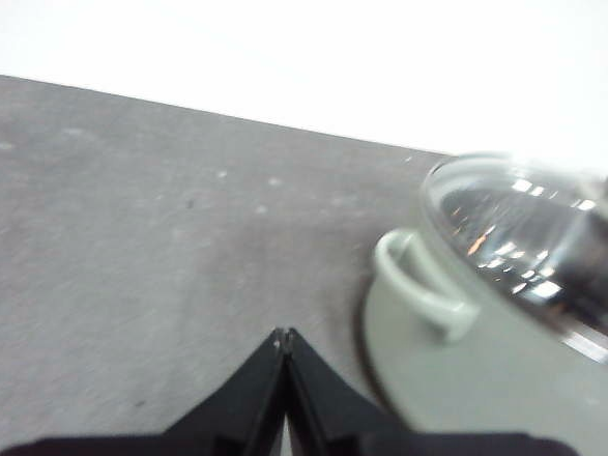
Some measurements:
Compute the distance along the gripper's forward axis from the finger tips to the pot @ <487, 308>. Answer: 11.3 cm
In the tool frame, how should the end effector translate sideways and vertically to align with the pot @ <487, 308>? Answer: 10.4 cm to the right, 4.3 cm down
